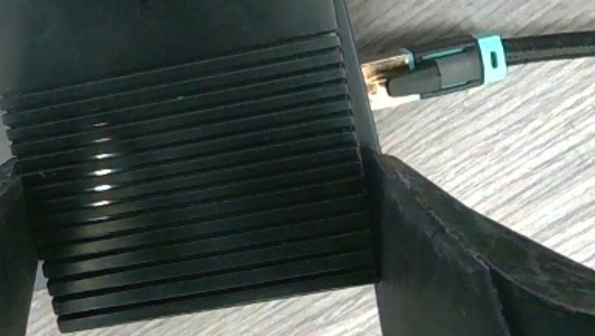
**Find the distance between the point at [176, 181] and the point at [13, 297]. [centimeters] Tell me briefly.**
From the point at [176, 181] to the point at [13, 297] it is 3.7 cm.

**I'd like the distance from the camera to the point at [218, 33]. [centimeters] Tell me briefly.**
The point at [218, 33] lies at roughly 11.9 cm from the camera.

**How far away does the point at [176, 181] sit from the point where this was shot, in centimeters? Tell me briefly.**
The z-distance from the camera to the point at [176, 181] is 12.7 cm.

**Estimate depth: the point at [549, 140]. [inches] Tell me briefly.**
The range from the camera to the point at [549, 140] is 7.3 in.

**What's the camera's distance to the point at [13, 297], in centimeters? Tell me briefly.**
The camera is separated from the point at [13, 297] by 12.1 cm.

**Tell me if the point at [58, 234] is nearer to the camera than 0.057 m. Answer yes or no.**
No.

